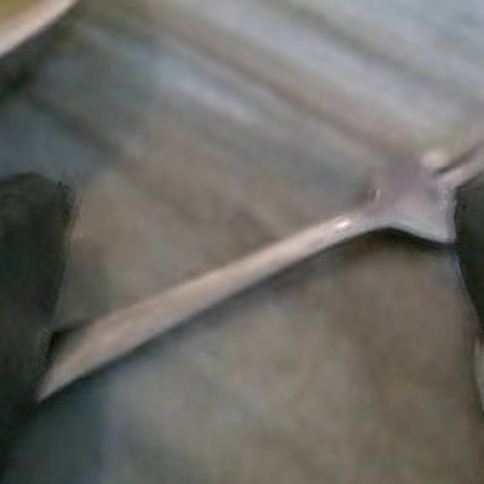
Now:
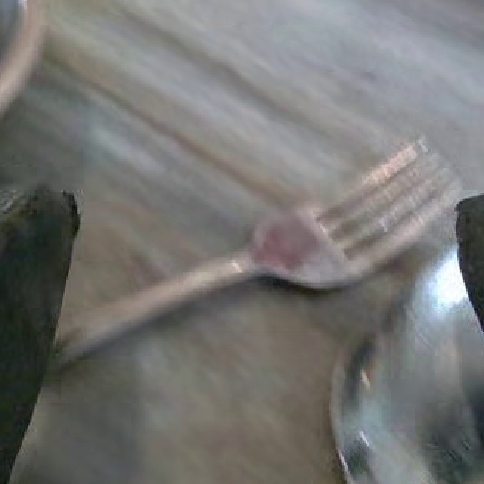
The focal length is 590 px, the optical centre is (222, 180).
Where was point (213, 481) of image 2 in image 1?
[357, 460]
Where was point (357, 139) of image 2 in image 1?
[463, 86]
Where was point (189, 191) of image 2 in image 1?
[289, 142]
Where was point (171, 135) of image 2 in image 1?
[263, 84]
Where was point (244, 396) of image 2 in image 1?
[379, 364]
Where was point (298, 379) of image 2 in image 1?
[437, 346]
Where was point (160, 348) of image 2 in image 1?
[280, 313]
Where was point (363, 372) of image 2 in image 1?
out of view
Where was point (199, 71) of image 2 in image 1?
[284, 17]
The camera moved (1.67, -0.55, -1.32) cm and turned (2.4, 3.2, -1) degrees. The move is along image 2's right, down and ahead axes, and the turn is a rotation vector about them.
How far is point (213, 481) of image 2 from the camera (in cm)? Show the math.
Match in image 1: (357, 460)
Lens distortion: small
Without the rotation = (357, 460) rotated by (-2.4, -3.2, 1) degrees = (320, 490)
Parallax in x = 320 − 213 = 107 px
Pixels from centre = 320 − 222 = 98 px
Depth = (focal length × move right − pixels from centre × move ahead) ÷ parallax = (590 × 1.67 − 98 × (-1.32)) ÷ 107 = (985.3 − (-129.36)) ÷ 107 = 1114.66 ÷ 107 = 10.4 cm
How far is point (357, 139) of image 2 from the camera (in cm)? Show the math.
Match in image 1: (463, 86)
Lens distortion: small
Without the rotation = (463, 86) rotated by (-2.4, -3.2, 1) degrees = (425, 117)
Parallax in x = 425 − 357 = 68 px
Pixels from centre = 425 − 222 = 203 px
Depth = (focal length × move right − pixels from centre × move ahead) ÷ parallax = (590 × 1.67 − 203 × (-1.32)) ÷ 68 = (985.3 − (-267.96)) ÷ 68 = 1253.26 ÷ 68 = 18.4 cm
